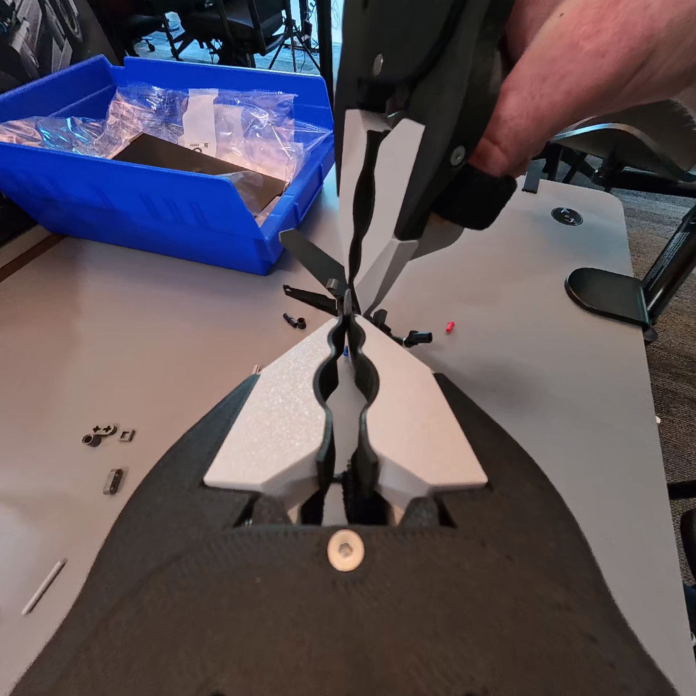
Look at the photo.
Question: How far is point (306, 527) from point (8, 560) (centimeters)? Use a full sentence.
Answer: The direct distance between point (306, 527) and point (8, 560) works out to 24 centimeters.

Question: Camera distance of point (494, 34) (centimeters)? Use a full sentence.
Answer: The range from the camera to point (494, 34) is 8 centimeters.

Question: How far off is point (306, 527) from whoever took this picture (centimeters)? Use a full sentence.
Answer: Point (306, 527) appears at a camera distance of 5 centimeters.

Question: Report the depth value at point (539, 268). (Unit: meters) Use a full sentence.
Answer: Seen from the camera, point (539, 268) lies at a depth of 0.30 meters.

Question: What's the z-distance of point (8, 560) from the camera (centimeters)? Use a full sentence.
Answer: The estimated depth of point (8, 560) from the camera is 17 centimeters.

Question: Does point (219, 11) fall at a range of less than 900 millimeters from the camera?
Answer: no

